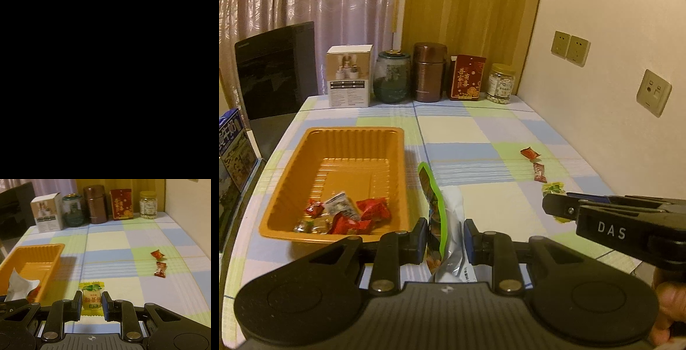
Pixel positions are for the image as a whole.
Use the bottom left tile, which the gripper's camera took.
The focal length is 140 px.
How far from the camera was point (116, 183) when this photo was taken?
2.217 ft

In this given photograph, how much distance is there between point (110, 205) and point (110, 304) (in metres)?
0.718

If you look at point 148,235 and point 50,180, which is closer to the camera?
point 148,235

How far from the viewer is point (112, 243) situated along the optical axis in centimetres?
56.4

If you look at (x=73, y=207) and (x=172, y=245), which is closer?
(x=172, y=245)

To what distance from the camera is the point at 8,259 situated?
16.51 inches

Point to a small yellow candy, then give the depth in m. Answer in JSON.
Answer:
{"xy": [92, 296], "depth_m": 0.139}

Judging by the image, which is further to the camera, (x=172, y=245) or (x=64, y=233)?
(x=64, y=233)

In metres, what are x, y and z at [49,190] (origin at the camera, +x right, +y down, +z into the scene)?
(-0.645, -0.881, 1.401)

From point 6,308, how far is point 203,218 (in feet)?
2.037

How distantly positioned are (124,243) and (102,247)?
0.308 feet

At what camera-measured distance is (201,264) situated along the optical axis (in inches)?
16.25

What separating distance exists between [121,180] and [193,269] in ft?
1.886

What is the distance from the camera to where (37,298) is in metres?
0.290

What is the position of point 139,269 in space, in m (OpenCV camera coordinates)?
(0.106, 0.017, 0.428)

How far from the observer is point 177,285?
1.189ft

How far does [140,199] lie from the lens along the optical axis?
2.231 feet

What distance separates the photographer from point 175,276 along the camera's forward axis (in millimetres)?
388
